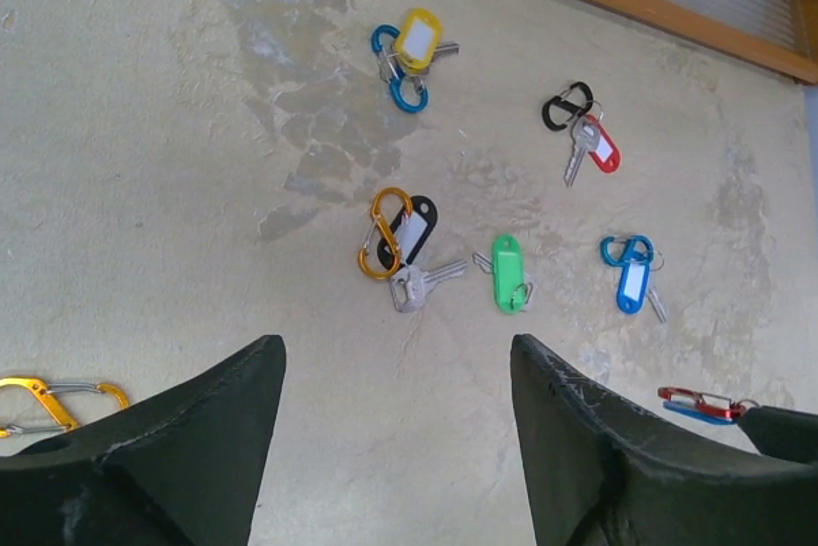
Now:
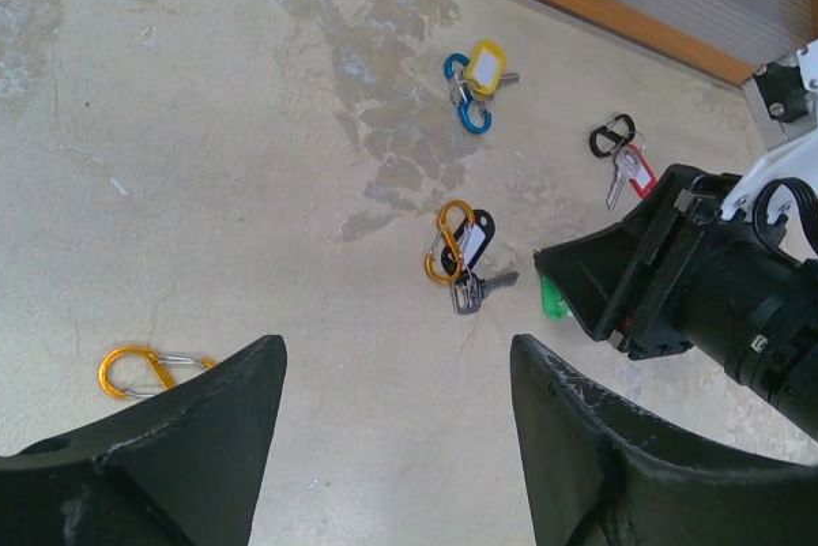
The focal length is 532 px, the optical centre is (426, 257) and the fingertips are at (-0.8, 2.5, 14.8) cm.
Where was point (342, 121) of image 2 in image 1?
[254, 108]
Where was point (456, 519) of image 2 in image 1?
[408, 530]
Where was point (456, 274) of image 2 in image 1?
[394, 268]
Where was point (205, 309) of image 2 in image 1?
[102, 327]
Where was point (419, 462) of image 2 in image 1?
[364, 473]
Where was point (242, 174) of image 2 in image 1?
[138, 175]
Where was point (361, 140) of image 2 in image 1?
[278, 128]
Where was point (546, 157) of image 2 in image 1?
[493, 133]
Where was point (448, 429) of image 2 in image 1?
[395, 435]
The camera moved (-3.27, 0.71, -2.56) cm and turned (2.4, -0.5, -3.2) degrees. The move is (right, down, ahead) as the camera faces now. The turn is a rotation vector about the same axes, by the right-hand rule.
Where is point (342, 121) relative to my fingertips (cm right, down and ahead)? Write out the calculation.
Match in image 1: (254, 108)
Lens distortion: small
Without the rotation = (254, 108) rotated by (-2.4, 0.5, 3.2) degrees = (269, 123)
Shift in x = 269 - 342 = -73 px
Pixels from centre = 269 - 426 = -157 px
Depth = (focal length * move right - pixels from centre * move ahead) / shift = (532 * (-3.27) - (-157) * (-2.56)) / (-73) = (-1739.64 - 401.92) / (-73) = -2141.56 / (-73) = 29.3 cm
Right of the camera = (x - centre x) * depth / focal length = (342 - 426) * 29.3 / 532 = -4.6 cm
Down from the camera = (y - centre y) * depth / focal length = (121 - 257) * 29.3 / 532 = -7.5 cm
Offset = (right, down, depth) - fingertips = (-4.6, -7.5, 29.3) - (-0.8, 2.5, 14.8) = (-3.8, -10.0, 14.5) cm
Is that point where the fingertips would close? no
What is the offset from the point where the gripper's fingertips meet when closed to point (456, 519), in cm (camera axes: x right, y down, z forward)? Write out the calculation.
Match in image 1: (408, 530)
Lens distortion: small
Without the rotation = (408, 530) rotated by (-2.4, 0.5, 3.2) degrees = (396, 557)
Shift in x = 396 - 456 = -60 px
Pixels from centre = 396 - 426 = -30 px
Depth = (focal length * move right - pixels from centre * move ahead) / shift = (532 * (-3.27) - (-30) * (-2.56)) / (-60) = (-1739.64 - 76.8) / (-60) = -1816.44 / (-60) = 30.3 cm
Right of the camera = (x - centre x) * depth / focal length = (456 - 426) * 30.3 / 532 = 1.7 cm
Down from the camera = (y - centre y) * depth / focal length = (519 - 257) * 30.3 / 532 = 14.9 cm
Offset = (right, down, depth) - fingertips = (1.7, 14.9, 30.3) - (-0.8, 2.5, 14.8) = (2.5, 12.4, 15.5) cm
Is that point where the fingertips would close? no
